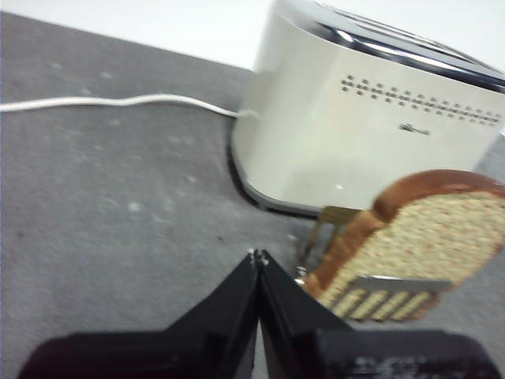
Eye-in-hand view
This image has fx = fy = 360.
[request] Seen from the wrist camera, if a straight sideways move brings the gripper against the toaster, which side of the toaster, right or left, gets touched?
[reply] left
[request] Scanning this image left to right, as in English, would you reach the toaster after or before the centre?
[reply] after
